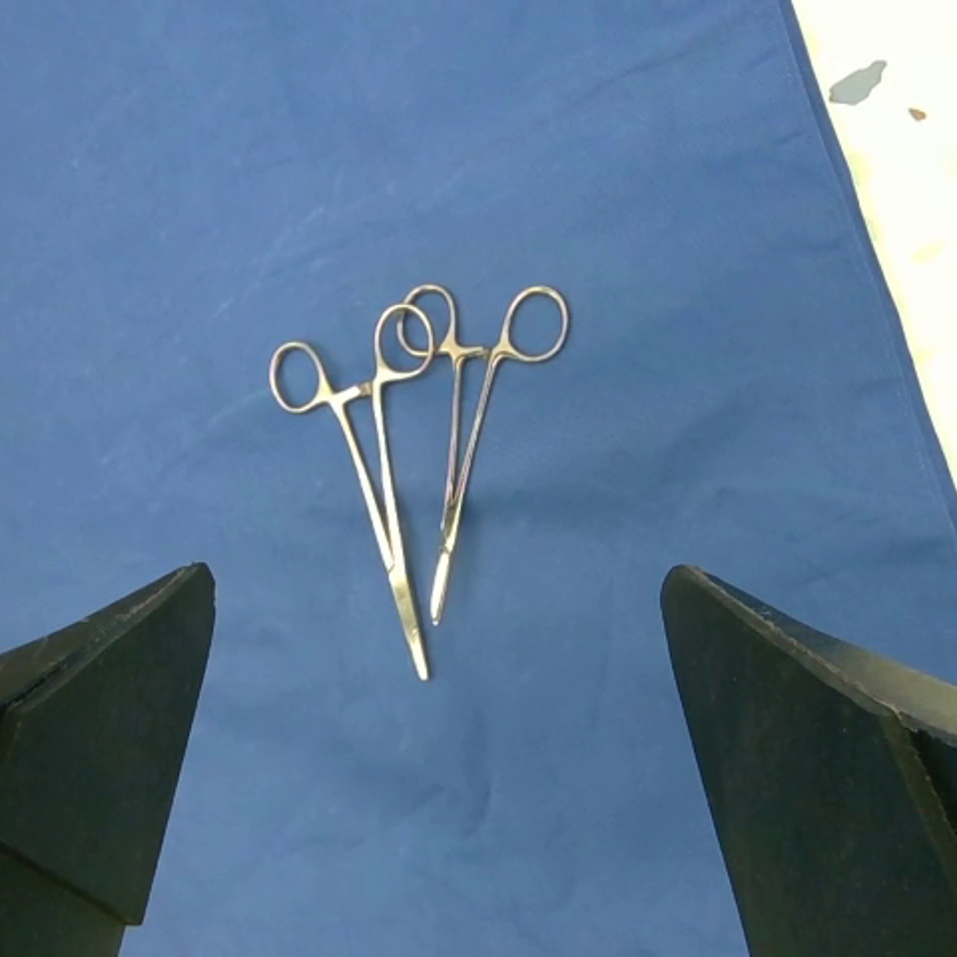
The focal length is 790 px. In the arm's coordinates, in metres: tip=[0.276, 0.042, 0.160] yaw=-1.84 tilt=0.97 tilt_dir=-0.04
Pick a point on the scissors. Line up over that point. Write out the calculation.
Scissors: at (385, 523)
Spot straight below the gripper: (561, 562)
Error right in the image ≈ -0.066 m
Error up in the image ≈ 0.014 m
Image right, in the arm's axes = (cos(yaw), sin(yaw)) = (cos(-1.84), sin(-1.84)) = (-0.266, -0.964)
Image up, in the arm's axes = (-sin(yaw), cos(yaw)) = (0.964, -0.266)
Move = error right * image right + error up * image up = -0.066 * (-0.266, -0.964) + 0.014 * (0.964, -0.266) = (0.031, 0.060) m
Goal = tip + move = (0.276, 0.042) + (0.031, 0.060) = (0.307, 0.102) m
Distance to move = sqrt(0.031^2 + 0.060^2) = 0.068 m
Lined up already (within 0.02 m)? 0.068 >= 0.02, so no
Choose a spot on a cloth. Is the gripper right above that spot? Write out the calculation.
Cloth: at (72, 210)
Spot straight below the gripper: (561, 562)
Error right in the image ≈ -0.218 m
Error up in the image ≈ 0.154 m
Image right, in the arm's axes = (cos(yaw), sin(yaw)) = (cos(-1.84), sin(-1.84)) = (-0.266, -0.964)
Image up, in the arm's axes = (-sin(yaw), cos(yaw)) = (0.964, -0.266)
Move = error right * image right + error up * image up = -0.218 * (-0.266, -0.964) + 0.154 * (0.964, -0.266) = (0.206, 0.169) m
Goal = tip + move = (0.276, 0.042) + (0.206, 0.169) = (0.482, 0.211) m
Distance to move = sqrt(0.206^2 + 0.169^2) = 0.266 m
Lined up (within 0.02 m)? 0.266 >= 0.02, so no
